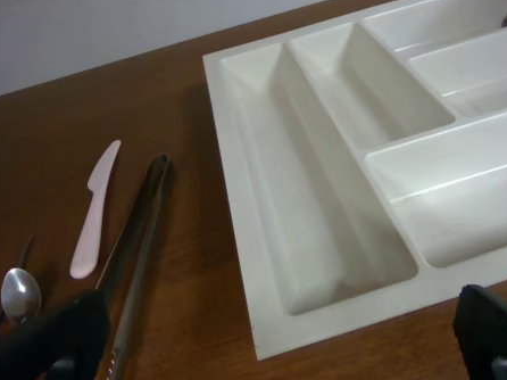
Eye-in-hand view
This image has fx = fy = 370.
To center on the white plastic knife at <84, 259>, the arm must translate left.
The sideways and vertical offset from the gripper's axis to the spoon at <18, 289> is 18.9 cm to the left and 11.5 cm down.
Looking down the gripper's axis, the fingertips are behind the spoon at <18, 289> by 12.7 cm.
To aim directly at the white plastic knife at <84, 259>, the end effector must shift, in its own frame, down.
